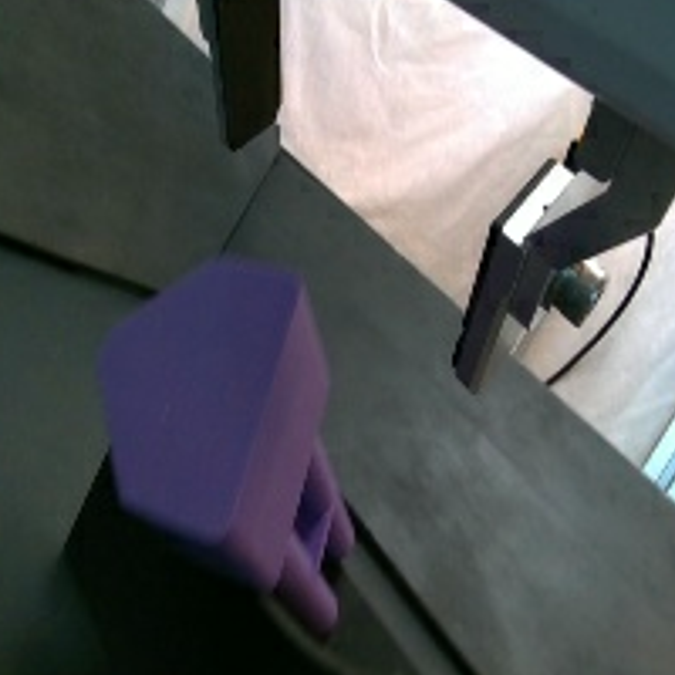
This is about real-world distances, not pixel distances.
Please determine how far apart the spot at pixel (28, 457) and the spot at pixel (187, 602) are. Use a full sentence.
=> As the crow flies, the spot at pixel (28, 457) to the spot at pixel (187, 602) is 105 millimeters.
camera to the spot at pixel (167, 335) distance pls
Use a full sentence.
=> The distance from the camera to the spot at pixel (167, 335) is 133 millimeters.
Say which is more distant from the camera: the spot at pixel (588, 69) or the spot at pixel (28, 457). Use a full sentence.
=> When the spot at pixel (588, 69) and the spot at pixel (28, 457) are compared by camera distance, the farther is the spot at pixel (28, 457).
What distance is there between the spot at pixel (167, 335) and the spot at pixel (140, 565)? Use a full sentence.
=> As the crow flies, the spot at pixel (167, 335) to the spot at pixel (140, 565) is 85 millimeters.
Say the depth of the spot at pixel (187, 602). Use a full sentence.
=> Measured from the camera, the spot at pixel (187, 602) is 173 millimeters away.
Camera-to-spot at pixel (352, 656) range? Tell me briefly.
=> The spot at pixel (352, 656) sits 237 millimeters from the camera.
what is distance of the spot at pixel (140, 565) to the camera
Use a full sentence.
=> The estimated depth of the spot at pixel (140, 565) from the camera is 185 millimeters.
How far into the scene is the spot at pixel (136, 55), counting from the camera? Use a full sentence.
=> The range from the camera to the spot at pixel (136, 55) is 453 millimeters.
